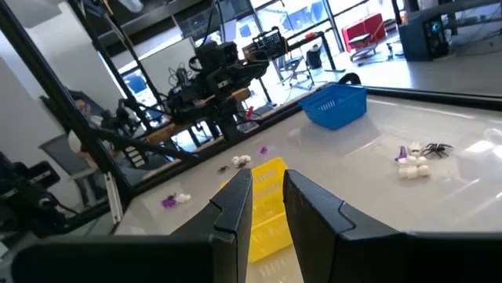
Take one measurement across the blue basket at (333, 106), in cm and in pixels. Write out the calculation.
Actual span ≈ 14.0 cm
Edges: (310, 119), (366, 90)
Span in pixels = √((366 - 310)² + (119 - 90)²) = 63 px
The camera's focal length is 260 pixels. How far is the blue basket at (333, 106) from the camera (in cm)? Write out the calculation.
Depth = focal length × actual span / span in pixels = 260 × 14.0 / 63 = 57.8 cm
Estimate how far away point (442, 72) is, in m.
2.49
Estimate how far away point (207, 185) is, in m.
0.59
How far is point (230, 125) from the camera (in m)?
0.77
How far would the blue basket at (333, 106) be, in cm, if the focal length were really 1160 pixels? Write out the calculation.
Depth = focal length × actual span / span in pixels = 1160 × 14.0 / 63 = 257.8 cm
